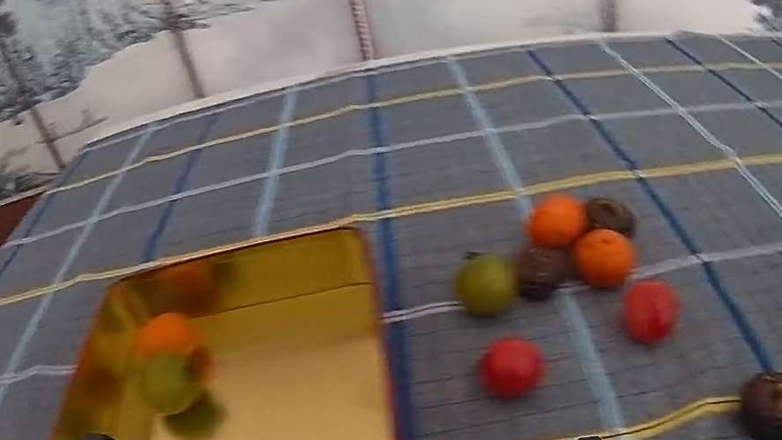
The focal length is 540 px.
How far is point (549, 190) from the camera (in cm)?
39.0
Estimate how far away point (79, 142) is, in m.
1.36
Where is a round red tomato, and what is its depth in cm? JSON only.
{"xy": [649, 305], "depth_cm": 25.5}
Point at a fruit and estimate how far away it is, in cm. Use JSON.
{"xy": [512, 365], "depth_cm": 25.3}
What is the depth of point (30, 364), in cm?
37.6
